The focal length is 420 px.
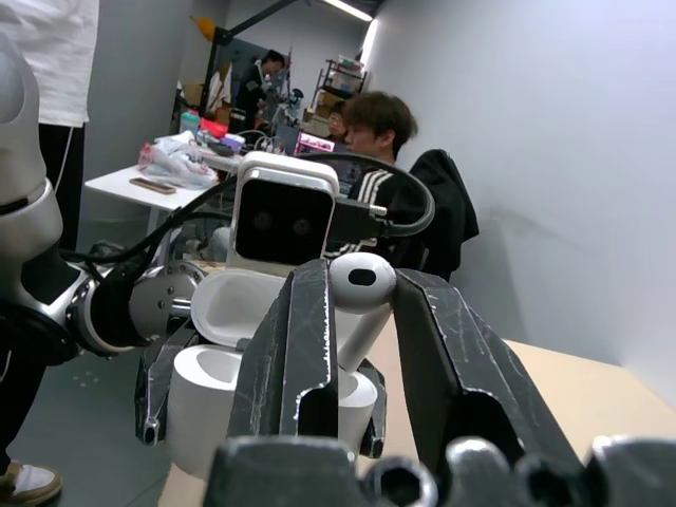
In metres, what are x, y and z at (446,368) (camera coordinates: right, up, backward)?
(0.017, -0.017, -0.063)

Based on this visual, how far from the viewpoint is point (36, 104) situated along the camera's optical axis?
24.7 centimetres

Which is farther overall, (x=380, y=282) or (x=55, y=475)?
(x=55, y=475)

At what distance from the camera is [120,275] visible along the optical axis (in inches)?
11.18

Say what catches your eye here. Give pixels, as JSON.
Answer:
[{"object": "seated person", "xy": [369, 126]}]

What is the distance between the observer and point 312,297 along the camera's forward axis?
0.08 meters

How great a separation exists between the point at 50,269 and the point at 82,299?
30 mm

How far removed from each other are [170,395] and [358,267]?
69 millimetres

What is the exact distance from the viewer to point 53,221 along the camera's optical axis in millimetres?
286

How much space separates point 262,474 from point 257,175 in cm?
13.6

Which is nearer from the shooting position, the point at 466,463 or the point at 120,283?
the point at 466,463

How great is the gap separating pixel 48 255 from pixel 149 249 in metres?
0.07

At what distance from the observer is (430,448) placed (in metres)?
0.07

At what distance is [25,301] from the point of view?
282mm

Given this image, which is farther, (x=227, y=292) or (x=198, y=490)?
(x=198, y=490)

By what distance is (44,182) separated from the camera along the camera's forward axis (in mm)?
277

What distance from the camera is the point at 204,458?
11.5 cm

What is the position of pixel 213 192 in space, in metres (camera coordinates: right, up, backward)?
(-0.075, 0.038, -0.262)
